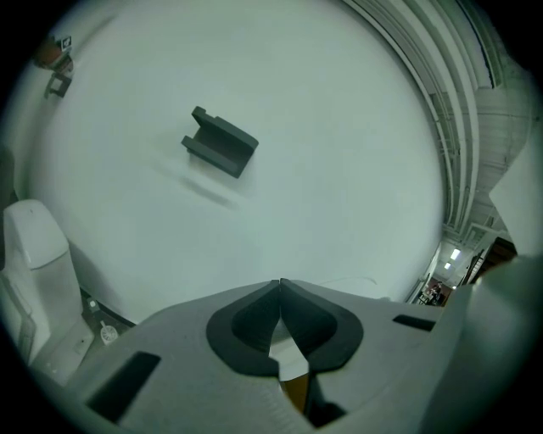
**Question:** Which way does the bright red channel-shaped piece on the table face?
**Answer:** The channel-shaped piece is dark grey, not red.

**Question:** How far back from the dark bracket at pixel (x=221, y=142) is the spot at pixel (x=288, y=236) along the optical axis, in centimetres?
**Answer:** 18.2 centimetres.

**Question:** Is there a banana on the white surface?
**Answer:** No, there isn't.

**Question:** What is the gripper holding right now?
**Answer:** Nothing; its fingertips are closed together.

